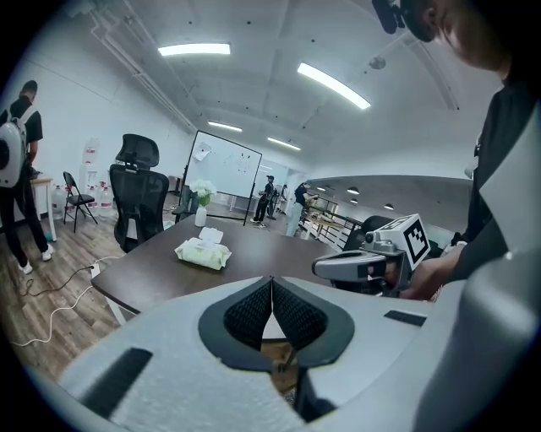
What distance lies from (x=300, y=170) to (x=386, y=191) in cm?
346.7

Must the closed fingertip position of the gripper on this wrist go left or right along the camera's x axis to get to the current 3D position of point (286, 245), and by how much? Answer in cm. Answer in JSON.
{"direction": "right", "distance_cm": 10.3}

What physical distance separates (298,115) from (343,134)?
164.1 centimetres

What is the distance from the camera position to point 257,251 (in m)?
0.655

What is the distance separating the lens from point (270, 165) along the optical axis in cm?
512.7

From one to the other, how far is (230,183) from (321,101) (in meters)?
3.224

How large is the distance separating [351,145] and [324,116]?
3.982 ft

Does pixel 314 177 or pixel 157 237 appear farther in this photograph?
pixel 314 177

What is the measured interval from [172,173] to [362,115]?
6.519 m

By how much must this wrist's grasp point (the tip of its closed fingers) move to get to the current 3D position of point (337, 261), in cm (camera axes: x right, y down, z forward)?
(9.0, 1.5, 5.4)

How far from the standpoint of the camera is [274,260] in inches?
24.04

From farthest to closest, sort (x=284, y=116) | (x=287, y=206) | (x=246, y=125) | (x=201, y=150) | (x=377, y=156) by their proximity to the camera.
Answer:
(x=287, y=206), (x=246, y=125), (x=284, y=116), (x=377, y=156), (x=201, y=150)

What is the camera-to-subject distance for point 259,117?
13.306ft

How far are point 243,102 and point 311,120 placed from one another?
2339 mm

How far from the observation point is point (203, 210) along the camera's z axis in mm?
717

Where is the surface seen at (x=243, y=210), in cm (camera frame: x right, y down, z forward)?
(-91.3, -12.2, 448.2)

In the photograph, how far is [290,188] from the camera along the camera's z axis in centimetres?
562.3

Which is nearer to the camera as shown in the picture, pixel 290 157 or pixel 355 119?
pixel 355 119

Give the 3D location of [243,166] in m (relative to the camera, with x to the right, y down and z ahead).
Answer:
(-0.473, -0.847, 2.177)

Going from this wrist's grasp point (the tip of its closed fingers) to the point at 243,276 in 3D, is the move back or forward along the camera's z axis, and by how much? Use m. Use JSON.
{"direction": "forward", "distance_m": 0.321}

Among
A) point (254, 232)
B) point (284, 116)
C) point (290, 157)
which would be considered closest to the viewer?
point (254, 232)

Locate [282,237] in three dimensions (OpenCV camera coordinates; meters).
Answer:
(0.103, 0.185, 0.984)

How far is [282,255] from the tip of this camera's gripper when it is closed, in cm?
61.0

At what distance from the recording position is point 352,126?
2.975 metres

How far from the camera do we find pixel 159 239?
45.1 centimetres

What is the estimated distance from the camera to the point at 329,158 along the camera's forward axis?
4393 mm

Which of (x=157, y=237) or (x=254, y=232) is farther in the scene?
(x=254, y=232)
